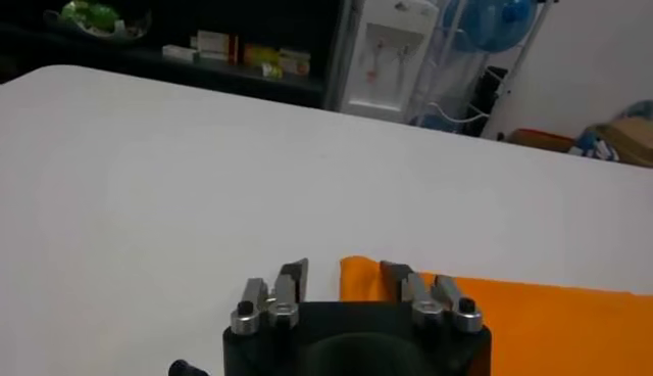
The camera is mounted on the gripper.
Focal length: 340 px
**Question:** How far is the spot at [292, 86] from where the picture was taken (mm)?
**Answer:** 1485 mm

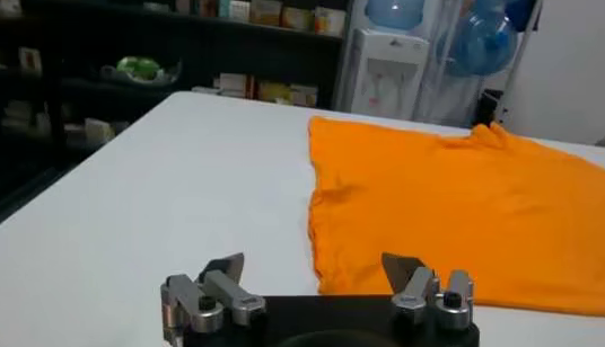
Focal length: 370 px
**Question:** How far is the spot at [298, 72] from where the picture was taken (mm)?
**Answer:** 2036 mm

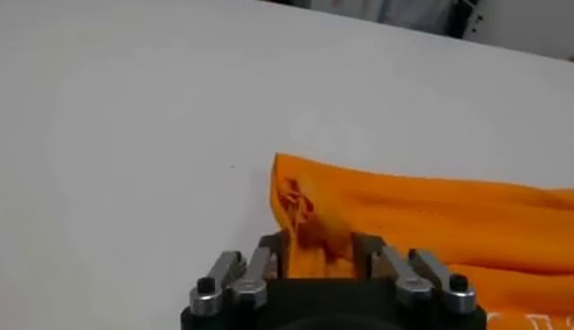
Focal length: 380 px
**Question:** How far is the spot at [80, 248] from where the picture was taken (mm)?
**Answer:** 205 mm

